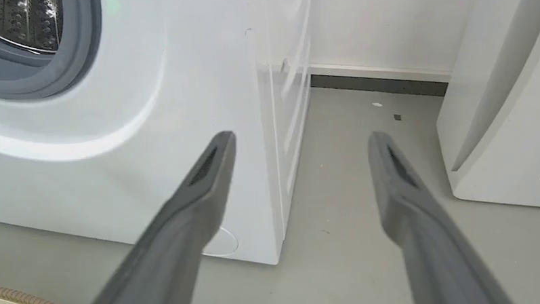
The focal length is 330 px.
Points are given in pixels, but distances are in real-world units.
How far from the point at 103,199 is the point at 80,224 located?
12.0 centimetres

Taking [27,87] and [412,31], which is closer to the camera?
[27,87]

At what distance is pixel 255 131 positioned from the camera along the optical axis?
32.8cm

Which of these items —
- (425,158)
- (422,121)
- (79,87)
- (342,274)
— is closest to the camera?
(79,87)

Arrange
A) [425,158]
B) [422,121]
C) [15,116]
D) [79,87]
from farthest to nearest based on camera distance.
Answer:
1. [422,121]
2. [425,158]
3. [15,116]
4. [79,87]

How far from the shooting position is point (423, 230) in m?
0.076

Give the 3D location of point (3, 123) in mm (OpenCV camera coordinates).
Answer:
(-337, -36, 438)

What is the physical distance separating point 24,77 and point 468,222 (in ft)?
2.266

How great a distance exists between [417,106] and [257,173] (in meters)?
0.596

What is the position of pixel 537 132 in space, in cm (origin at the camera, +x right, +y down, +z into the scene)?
(38.2, -2.6, 44.3)

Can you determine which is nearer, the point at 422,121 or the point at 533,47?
the point at 533,47

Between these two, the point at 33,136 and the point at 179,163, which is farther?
the point at 33,136

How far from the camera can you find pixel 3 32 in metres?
0.462

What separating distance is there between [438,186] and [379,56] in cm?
34.5

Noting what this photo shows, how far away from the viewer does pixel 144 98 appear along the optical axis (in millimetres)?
346

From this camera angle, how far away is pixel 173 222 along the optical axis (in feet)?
0.263

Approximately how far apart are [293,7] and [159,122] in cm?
24.5

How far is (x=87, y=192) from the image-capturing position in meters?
0.477

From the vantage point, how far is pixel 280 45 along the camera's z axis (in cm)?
37.3

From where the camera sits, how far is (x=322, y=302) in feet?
1.705

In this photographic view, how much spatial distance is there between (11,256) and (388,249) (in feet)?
2.141

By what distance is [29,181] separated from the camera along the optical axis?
19.26 inches

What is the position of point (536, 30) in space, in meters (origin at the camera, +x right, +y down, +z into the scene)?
(0.337, -0.153, 0.381)
